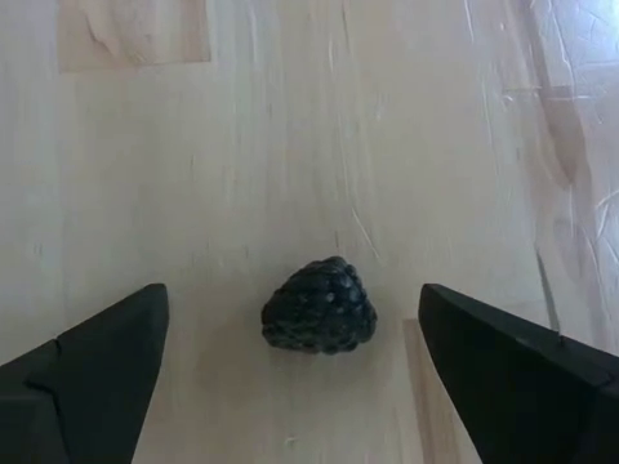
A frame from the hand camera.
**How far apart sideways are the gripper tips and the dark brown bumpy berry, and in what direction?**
right by 3 mm

